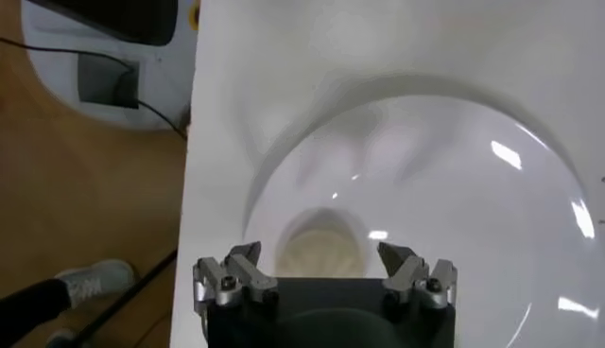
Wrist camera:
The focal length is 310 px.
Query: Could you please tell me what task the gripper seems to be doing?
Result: Handling a pale, round, bun-like item
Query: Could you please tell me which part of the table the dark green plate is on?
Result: The plate is actually white rather than dark green, and it sits on the right side of the view.
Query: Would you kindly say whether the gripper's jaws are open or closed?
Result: Open
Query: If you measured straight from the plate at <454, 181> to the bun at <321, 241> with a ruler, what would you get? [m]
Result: 0.135 m
